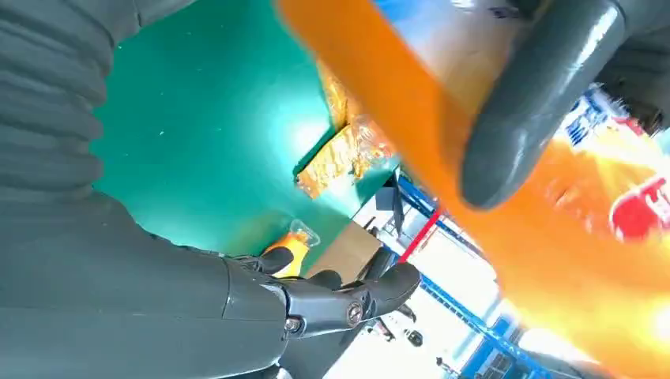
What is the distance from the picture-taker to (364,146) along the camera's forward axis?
68.2cm

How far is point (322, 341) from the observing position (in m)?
1.191

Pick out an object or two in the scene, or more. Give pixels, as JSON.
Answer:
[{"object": "bottle", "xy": [295, 249]}]

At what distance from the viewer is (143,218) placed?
334mm

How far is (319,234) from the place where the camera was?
0.818 meters
